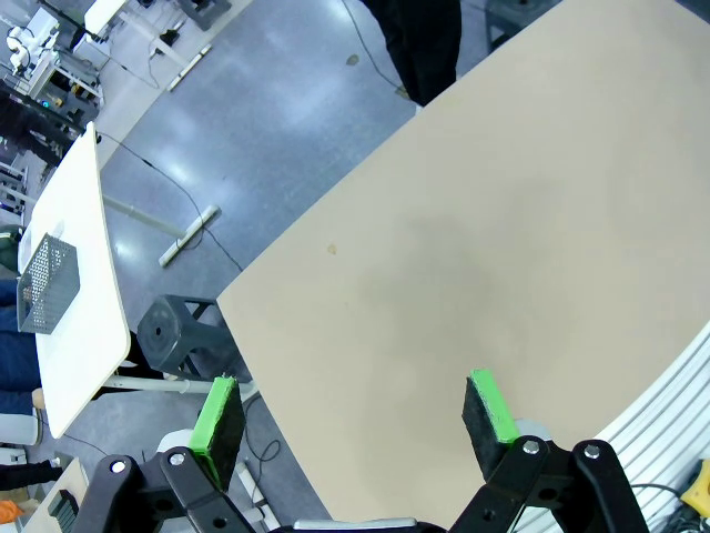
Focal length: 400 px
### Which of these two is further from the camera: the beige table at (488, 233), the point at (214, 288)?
The point at (214, 288).

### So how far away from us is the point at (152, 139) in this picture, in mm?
Around 2692 mm.

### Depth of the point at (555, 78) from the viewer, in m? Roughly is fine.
Around 0.60 m.

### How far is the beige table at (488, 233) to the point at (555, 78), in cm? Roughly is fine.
Around 33 cm.

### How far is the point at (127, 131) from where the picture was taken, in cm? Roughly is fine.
Around 293 cm.

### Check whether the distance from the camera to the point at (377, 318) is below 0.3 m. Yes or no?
No.

